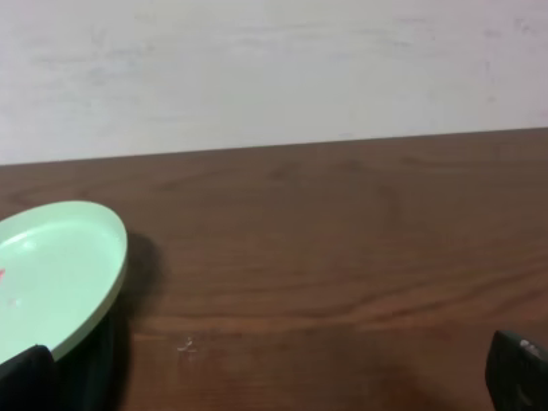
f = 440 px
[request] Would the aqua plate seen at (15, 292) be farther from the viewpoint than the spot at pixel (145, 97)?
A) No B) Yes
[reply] A)
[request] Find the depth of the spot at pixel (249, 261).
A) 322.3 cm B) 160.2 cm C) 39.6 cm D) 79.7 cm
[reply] C)
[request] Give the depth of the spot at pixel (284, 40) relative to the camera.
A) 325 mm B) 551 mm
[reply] B)
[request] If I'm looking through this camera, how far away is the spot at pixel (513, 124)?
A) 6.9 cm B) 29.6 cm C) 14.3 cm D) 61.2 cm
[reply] D)
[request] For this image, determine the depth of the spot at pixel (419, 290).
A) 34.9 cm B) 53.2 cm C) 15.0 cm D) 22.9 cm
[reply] A)
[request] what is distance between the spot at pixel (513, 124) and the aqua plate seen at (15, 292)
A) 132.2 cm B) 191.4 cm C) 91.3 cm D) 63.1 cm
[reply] D)
